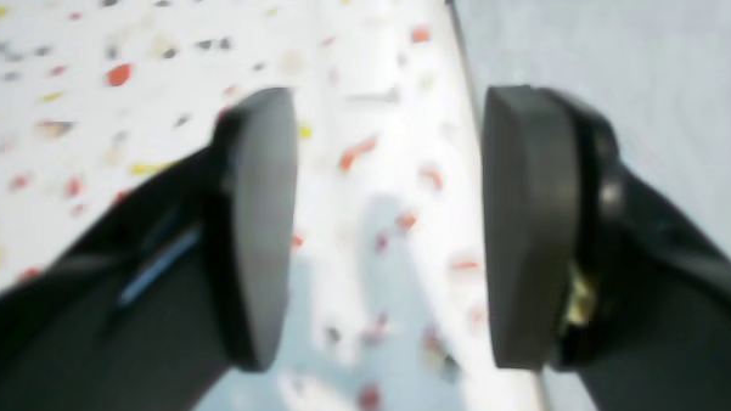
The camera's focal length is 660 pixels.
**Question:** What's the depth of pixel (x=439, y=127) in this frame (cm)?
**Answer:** 26.1cm

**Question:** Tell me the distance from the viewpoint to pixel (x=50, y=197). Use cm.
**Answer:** 28.8cm

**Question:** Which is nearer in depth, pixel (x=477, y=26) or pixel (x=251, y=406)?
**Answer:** pixel (x=251, y=406)

